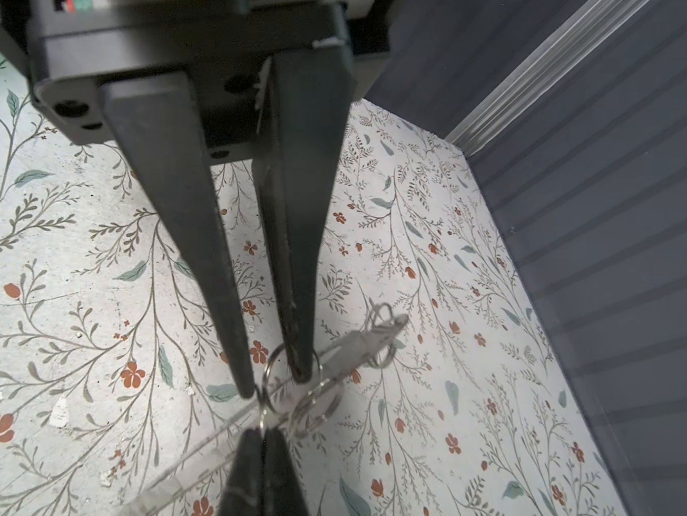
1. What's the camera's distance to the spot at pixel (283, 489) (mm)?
71 mm
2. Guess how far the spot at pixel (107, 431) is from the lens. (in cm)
18.9 cm
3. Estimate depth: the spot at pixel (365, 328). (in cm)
36.3 cm
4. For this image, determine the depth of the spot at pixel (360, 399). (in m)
0.317 m
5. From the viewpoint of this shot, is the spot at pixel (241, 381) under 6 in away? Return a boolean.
true
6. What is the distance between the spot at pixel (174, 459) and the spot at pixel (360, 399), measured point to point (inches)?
6.3 in
